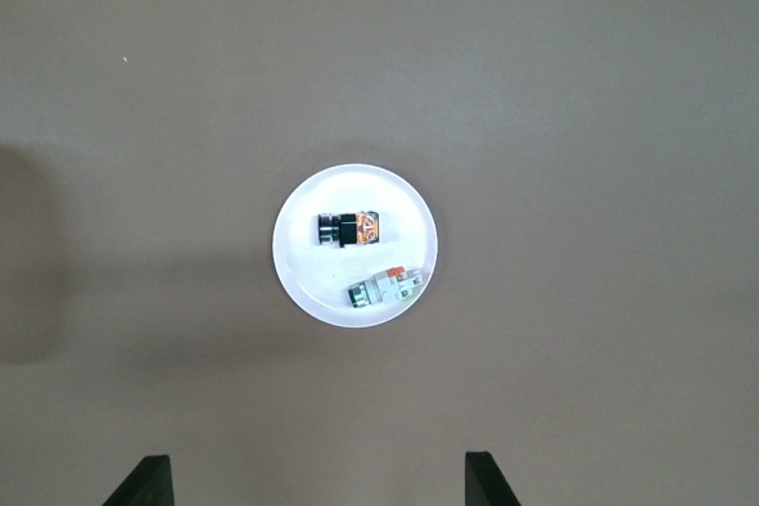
- Is the tool tip left of the orange switch? True or false?
= true
- hand lined up w/ the white plate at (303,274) to within 0.02 meters? True or false?
= false
- How far in front of the end effector tip, along its axis, is the orange switch? [metres] Digits only.
= 0.388
- The white plate: how far in front of the fingers, along the direction the hand points? [metres] Digits only.
= 0.416
